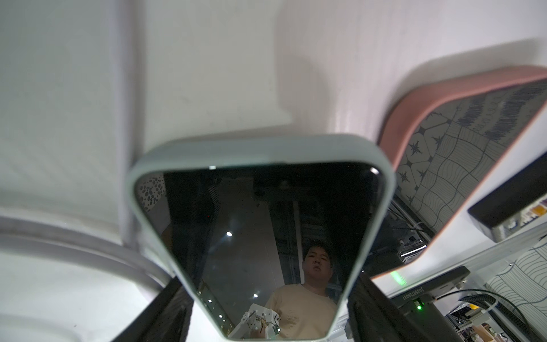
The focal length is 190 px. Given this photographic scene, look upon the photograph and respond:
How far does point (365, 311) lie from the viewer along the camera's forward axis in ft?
0.243

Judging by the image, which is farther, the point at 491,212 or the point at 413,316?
the point at 413,316

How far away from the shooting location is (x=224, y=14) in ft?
0.130

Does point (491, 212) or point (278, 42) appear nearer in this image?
point (278, 42)

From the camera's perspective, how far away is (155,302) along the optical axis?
70 mm

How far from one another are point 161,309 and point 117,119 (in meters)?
0.062

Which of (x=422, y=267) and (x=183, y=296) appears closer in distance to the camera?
(x=183, y=296)

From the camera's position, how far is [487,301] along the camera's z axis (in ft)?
1.403

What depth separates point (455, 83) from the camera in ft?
0.210

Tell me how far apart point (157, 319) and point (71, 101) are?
0.066 metres

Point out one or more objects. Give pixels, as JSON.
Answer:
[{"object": "charging cable", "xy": [89, 247]}]

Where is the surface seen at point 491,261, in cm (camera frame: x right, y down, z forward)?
(33.9, 13.5, 29.3)

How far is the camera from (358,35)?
4.9 centimetres

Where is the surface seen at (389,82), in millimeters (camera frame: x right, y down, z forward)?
(37, -25, 60)

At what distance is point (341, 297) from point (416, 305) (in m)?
0.273

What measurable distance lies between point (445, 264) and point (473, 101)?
0.873 ft

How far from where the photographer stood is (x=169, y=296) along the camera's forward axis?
0.239 ft

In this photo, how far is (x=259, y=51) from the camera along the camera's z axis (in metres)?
0.045
